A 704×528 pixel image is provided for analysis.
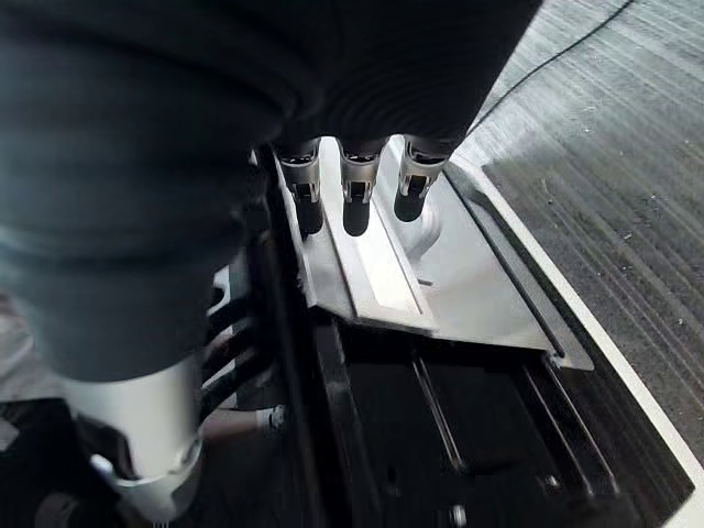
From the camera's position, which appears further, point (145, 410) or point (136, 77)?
point (145, 410)

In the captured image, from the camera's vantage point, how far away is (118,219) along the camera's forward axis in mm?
46

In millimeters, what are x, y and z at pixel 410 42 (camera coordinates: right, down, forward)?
(13, -41, 60)

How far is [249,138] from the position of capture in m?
0.057

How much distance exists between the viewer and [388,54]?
0.062 meters

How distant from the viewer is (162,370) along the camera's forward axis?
0.067 metres

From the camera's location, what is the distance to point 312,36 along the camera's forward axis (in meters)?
0.053

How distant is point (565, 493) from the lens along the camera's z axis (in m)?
0.160

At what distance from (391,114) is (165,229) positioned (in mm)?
55

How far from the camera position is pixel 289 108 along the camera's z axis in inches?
2.45

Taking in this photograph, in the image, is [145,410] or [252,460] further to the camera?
[252,460]

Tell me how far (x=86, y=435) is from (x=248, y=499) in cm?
5.4

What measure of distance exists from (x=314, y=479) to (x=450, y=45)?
4.66 inches

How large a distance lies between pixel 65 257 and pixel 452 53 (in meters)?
0.073

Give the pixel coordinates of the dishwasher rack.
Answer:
(438, 413)

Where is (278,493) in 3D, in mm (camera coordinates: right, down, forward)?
(-18, 67, 111)

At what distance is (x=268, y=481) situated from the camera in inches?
4.42
